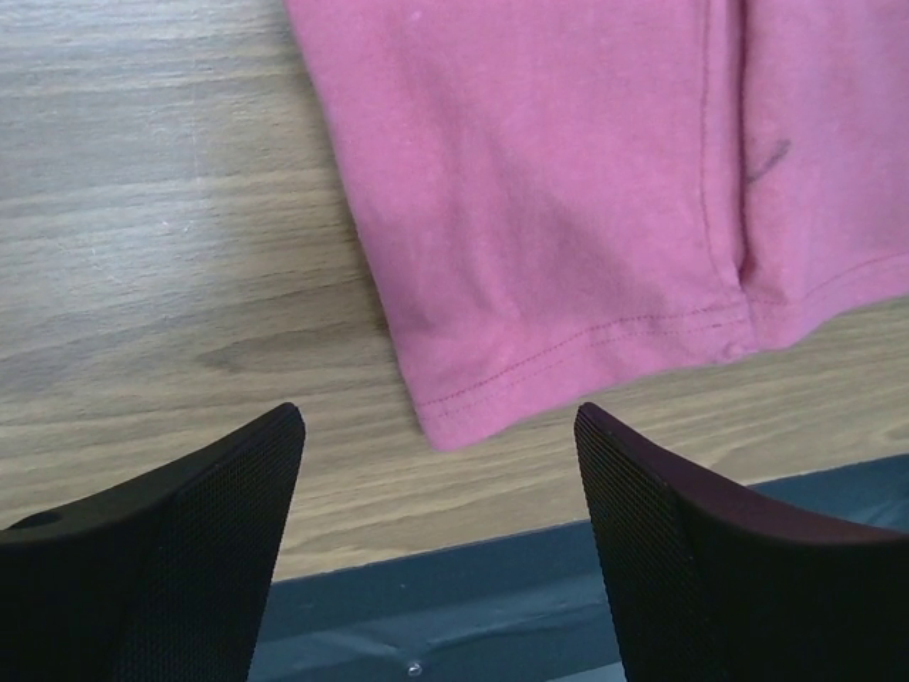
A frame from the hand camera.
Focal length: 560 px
Are you pointing at the pink cloth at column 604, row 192 closely enough that the miss is under 2cm? True or false?
Answer: false
